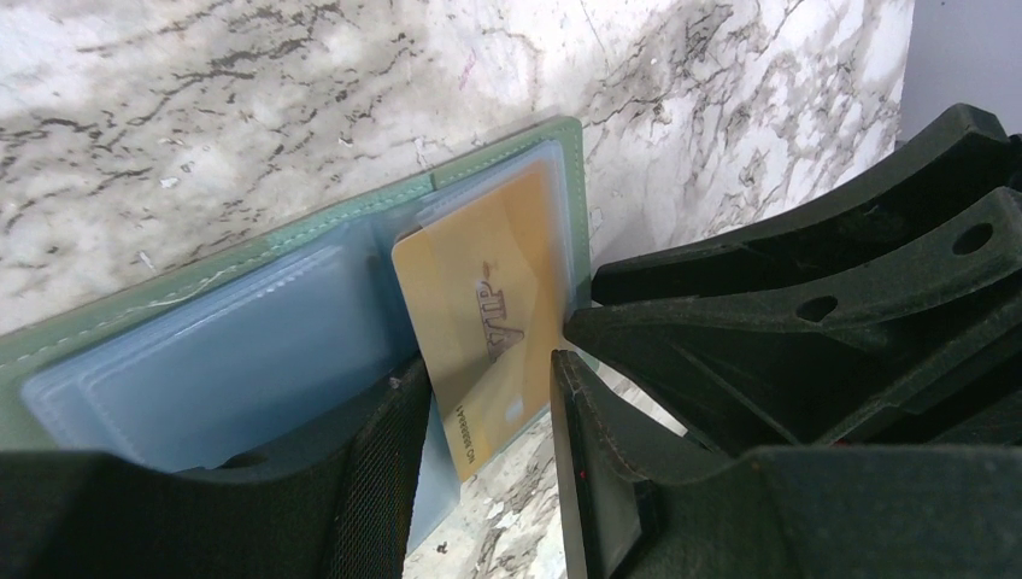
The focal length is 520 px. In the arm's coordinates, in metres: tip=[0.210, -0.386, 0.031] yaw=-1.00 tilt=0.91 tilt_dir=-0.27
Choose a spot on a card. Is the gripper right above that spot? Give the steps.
Card: pixel (480, 265)
Spot straight below the gripper: (464, 349)
Gap right in the image: about 0.007 m
Gap up in the image: about 0.025 m
Image right, in the arm's axes = (cos(yaw), sin(yaw)) = (cos(-1.00), sin(-1.00)) = (0.540, -0.841)
Image up, in the arm's axes = (-sin(yaw), cos(yaw)) = (0.841, 0.540)
Move = gap right * image right + gap up * image up = 0.007 * (0.540, -0.841) + 0.025 * (0.841, 0.540) = (0.025, 0.008) m
Goal = tip + move = (0.210, -0.386) + (0.025, 0.008) = (0.235, -0.378) m
Length of the move = sqrt(0.025^2 + 0.008^2) = 0.026 m
Lined up (within 0.02 m)? 0.026 >= 0.02, so no
